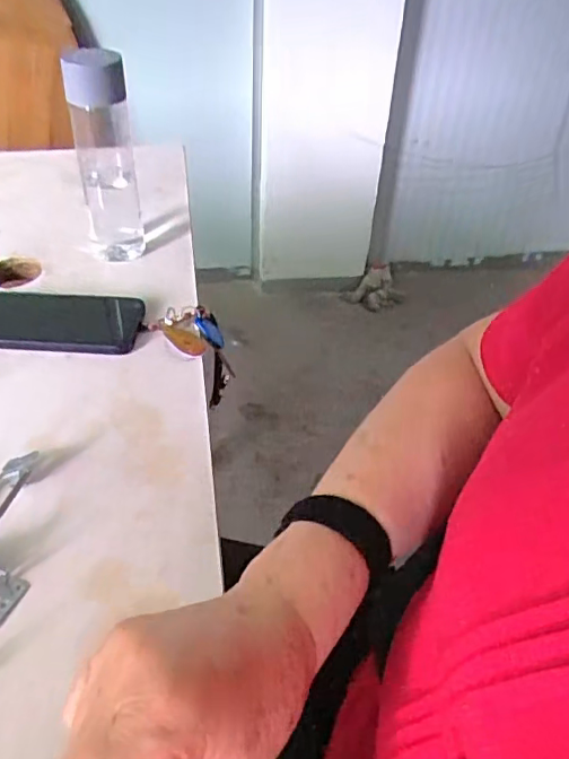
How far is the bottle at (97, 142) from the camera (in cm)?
65.2
